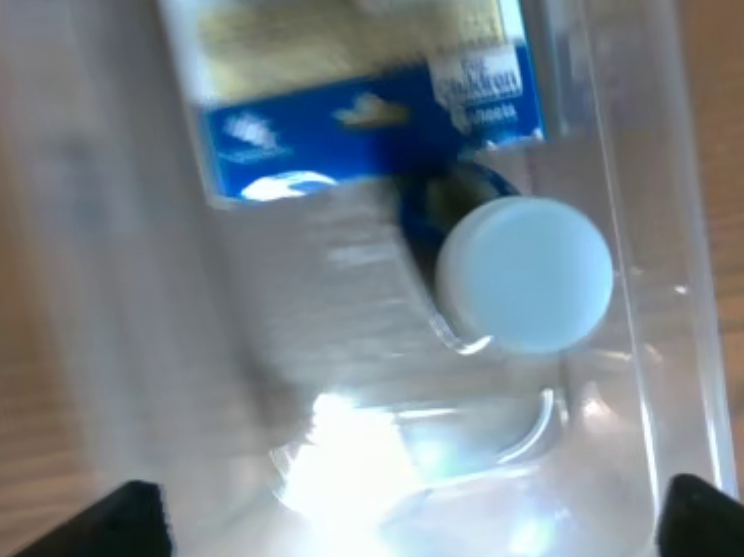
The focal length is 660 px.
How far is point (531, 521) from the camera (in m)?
0.250
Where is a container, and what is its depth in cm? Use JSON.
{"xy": [413, 482], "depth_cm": 24.6}
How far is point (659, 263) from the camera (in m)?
0.240
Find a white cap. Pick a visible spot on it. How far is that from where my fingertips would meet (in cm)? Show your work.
Where the fingertips would meet: pixel (391, 513), depth ≈ 9.5 cm
White cap: pixel (525, 265), depth ≈ 12.0 cm
Ahead = object depth − fingertip depth = 12.0 − 9.5 = 2.5 cm
Right of the fingertips ≈ 2.4 cm
Down from the fingertips ≈ -3.6 cm
Total distance = √(ahead² + right² + down²) = √(2.5² + 2.4² + (-3.6)²) = 5.0 cm
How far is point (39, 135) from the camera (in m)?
0.223
